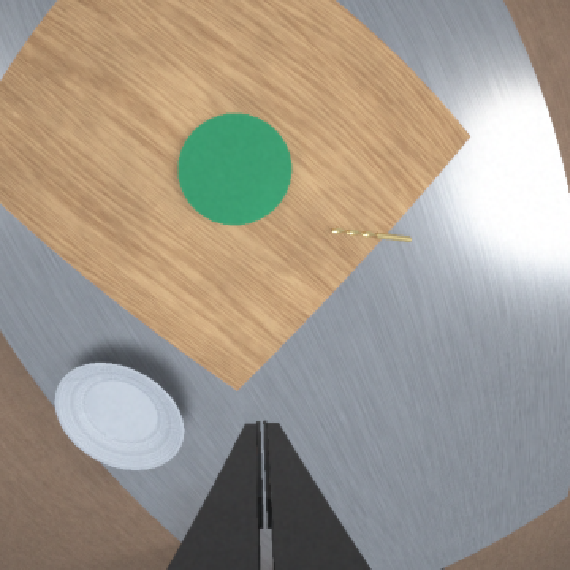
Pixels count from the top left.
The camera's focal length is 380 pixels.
[request] Is the gripper going to be short of the spot at pixel (x=334, y=46) even after moving 14 centimetres in the direction it points?
[reply] Yes
[request] Sideways, where's the drill bit compared to the fingertips? Say it as you would aloud.
[reply] Right ten centimetres
[request] How much should the hand move in the plane perpendicular to the gripper's axis to point right at the spot at pixel (x=64, y=106)? Say it as you would aloud.
[reply] Left seventeen centimetres, up thirteen centimetres
[request] Do you need to move left to be aligned with the plate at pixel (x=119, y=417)?
[reply] Yes
[request] What's the z-distance of the coaster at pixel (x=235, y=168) from the camera? Say it as you would aloud.
[reply] Thirty-one centimetres
[request] Estimate the gripper-frame move that brings the fingertips to the spot at pixel (x=459, y=48). Say it as you would aloud.
[reply] Right nineteen centimetres, up twenty centimetres, forward twenty-five centimetres
